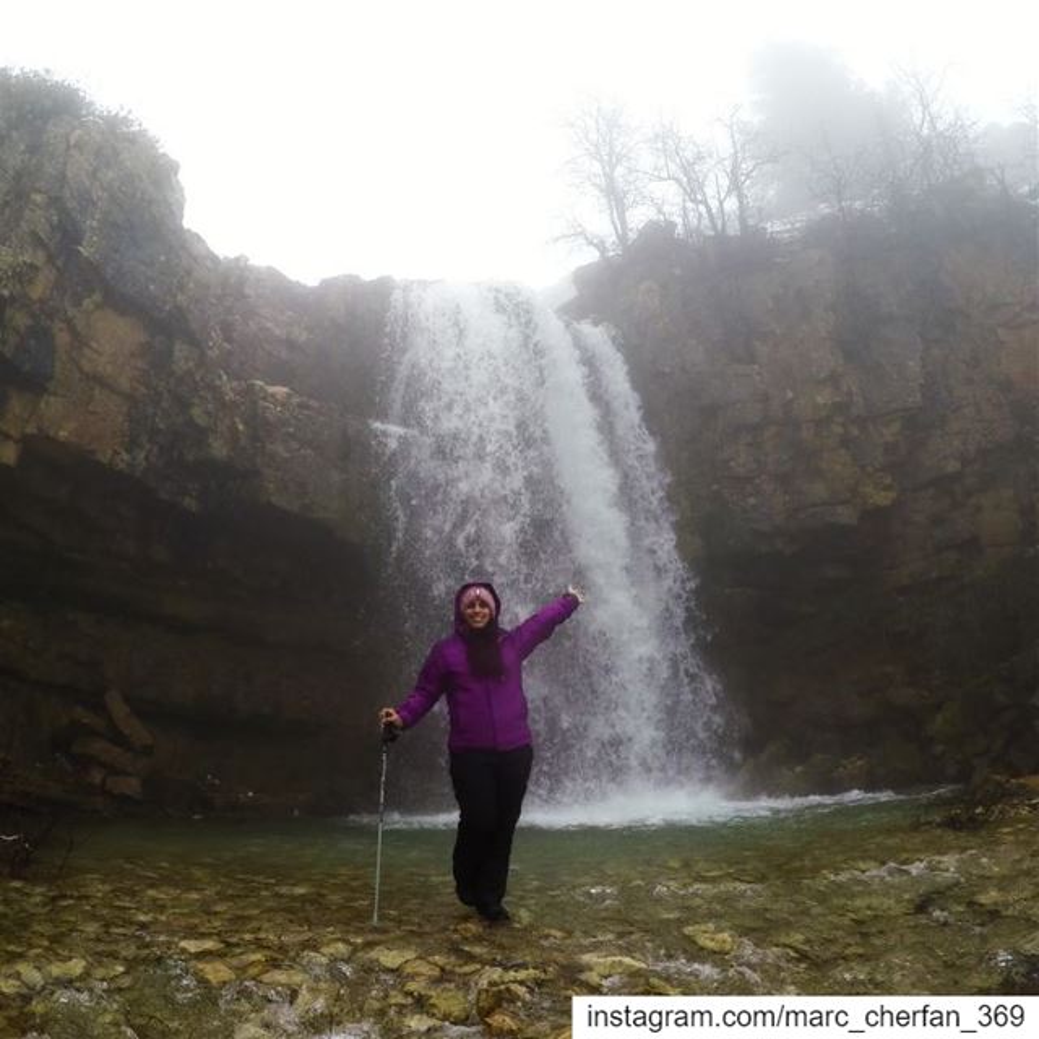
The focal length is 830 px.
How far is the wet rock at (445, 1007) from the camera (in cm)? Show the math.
Edge pixels: (424, 1005), (471, 1005)
True size ≈ 22.9 cm
Size in the image = 471 - 424 = 47 px
Depth = focal length * true size / size in the image = 830 * 22.9 / 47 = 404.4 cm
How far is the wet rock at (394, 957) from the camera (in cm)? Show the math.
Edge pixels: (365, 954), (414, 959)
True size ≈ 27.2 cm
Size in the image = sqrt((414 - 365)^2 + (959 - 954)^2) = 49 px
Depth = focal length * true size / size in the image = 830 * 27.2 / 49 = 460.7 cm
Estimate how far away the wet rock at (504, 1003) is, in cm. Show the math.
Edge pixels: (475, 1005), (526, 1000)
True size ≈ 25.0 cm
Size in the image = sqrt((526 - 475)^2 + (1005 - 1000)^2) = 51 px
Depth = focal length * true size / size in the image = 830 * 25.0 / 51 = 406.9 cm
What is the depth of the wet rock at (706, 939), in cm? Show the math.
Edge pixels: (684, 927), (735, 949)
True size ≈ 33.1 cm
Size in the image = sqrt((735 - 684)^2 + (949 - 927)^2) = 56 px
Depth = focal length * true size / size in the image = 830 * 33.1 / 56 = 490.6 cm
